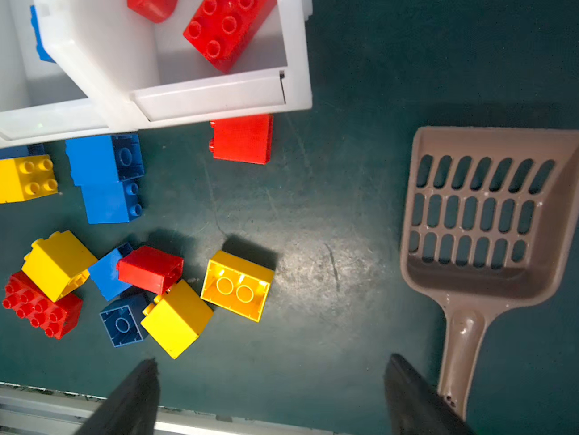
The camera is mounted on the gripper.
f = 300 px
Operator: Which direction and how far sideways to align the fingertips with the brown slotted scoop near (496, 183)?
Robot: 15cm to the right
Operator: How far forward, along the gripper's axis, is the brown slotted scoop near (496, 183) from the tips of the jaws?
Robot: ~11cm
